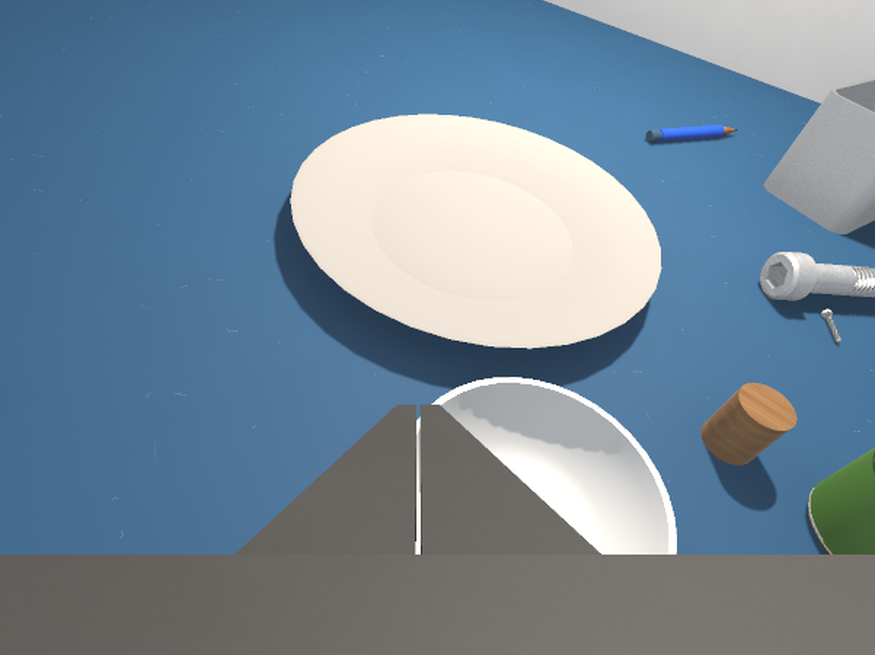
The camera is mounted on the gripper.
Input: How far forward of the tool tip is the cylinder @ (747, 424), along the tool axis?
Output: 8.9 cm.
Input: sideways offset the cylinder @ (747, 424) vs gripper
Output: 15.1 cm to the right.
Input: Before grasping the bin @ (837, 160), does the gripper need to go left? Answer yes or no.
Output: No.
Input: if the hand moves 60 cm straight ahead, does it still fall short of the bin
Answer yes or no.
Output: No.
